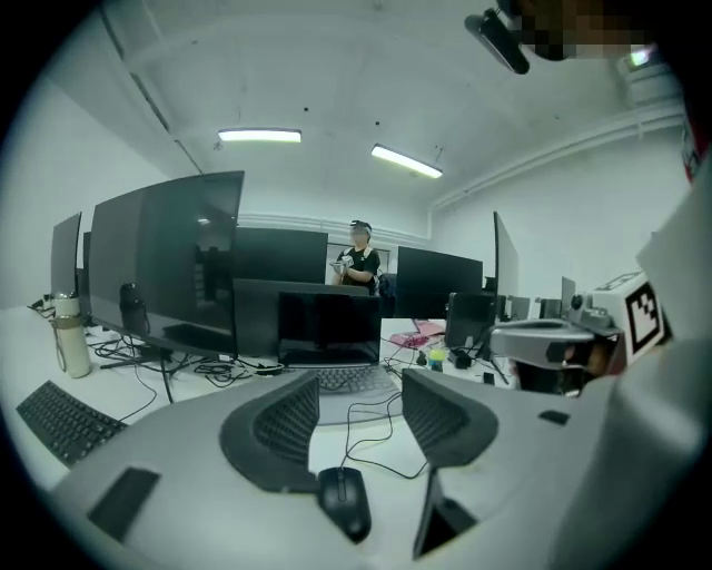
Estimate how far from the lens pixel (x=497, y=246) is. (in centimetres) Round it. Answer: About 33cm.
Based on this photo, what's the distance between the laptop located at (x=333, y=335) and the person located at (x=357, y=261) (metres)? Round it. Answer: Around 1.29m.
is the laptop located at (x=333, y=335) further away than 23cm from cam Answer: Yes
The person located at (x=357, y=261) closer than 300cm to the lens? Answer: Yes
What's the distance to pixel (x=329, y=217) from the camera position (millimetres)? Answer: About 3141mm from the camera.
